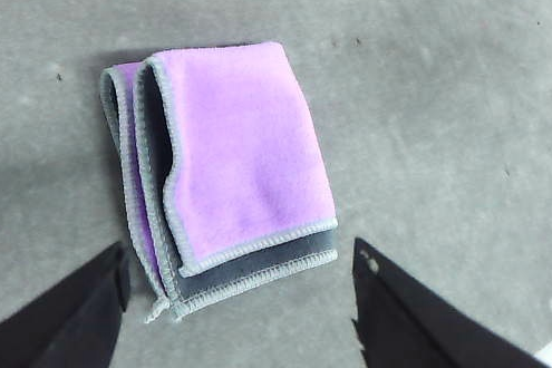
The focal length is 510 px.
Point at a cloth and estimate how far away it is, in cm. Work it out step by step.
Location: (229, 194)
Opposite edges: (189, 49), (249, 288)
Size in pixels = √((249 − 189)² + (288 − 49)²) = 246 px
Physical size ≈ 12.5 cm
Distance = focal length × physical size ÷ size in pixels = 510 × 12.5 ÷ 246 = 25.9 cm
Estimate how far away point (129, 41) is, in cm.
28.8
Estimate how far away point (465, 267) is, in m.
0.368
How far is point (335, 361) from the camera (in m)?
0.295
